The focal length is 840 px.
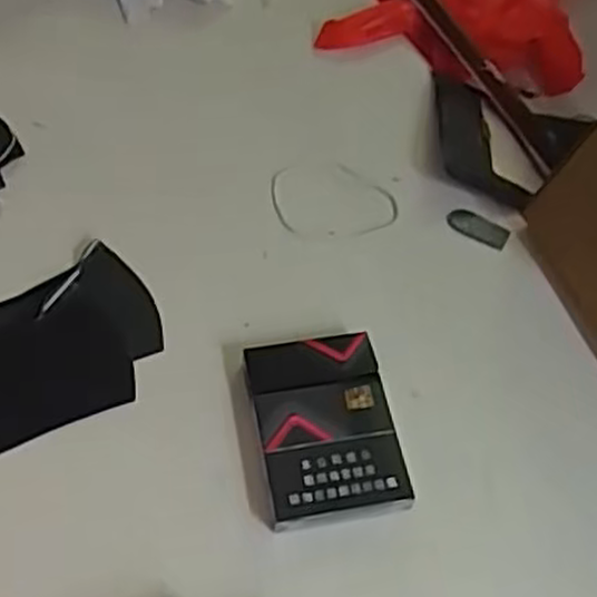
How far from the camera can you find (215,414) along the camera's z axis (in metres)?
0.419

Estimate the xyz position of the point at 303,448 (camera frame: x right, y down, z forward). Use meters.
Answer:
(0.002, 0.071, 0.401)

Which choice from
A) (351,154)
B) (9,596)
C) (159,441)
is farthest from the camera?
(351,154)

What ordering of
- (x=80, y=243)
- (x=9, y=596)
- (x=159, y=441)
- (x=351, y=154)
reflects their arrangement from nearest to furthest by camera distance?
(x=9, y=596) → (x=159, y=441) → (x=80, y=243) → (x=351, y=154)

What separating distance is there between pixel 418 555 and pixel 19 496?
0.183m

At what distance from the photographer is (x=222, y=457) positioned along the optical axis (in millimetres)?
406

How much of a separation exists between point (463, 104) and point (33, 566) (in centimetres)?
39.2

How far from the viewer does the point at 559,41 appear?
25.54 inches

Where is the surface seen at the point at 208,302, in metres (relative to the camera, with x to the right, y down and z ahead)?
(-0.049, 0.002, 0.461)

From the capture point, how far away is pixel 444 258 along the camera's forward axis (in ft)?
1.641

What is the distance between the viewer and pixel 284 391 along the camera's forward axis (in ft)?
1.375

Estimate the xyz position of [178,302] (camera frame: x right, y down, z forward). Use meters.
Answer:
(-0.065, 0.002, 0.460)

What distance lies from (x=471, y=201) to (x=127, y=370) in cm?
23.4

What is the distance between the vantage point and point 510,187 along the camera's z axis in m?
0.528

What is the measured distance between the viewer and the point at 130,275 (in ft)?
1.521

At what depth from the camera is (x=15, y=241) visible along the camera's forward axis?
0.469 metres

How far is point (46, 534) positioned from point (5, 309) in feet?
0.417

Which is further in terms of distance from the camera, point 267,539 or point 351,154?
point 351,154

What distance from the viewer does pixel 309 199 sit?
1.650 feet

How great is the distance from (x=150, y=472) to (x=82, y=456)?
33 millimetres

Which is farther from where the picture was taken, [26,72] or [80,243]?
[26,72]

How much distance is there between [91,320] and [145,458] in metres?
0.086

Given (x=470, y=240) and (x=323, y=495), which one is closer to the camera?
(x=323, y=495)
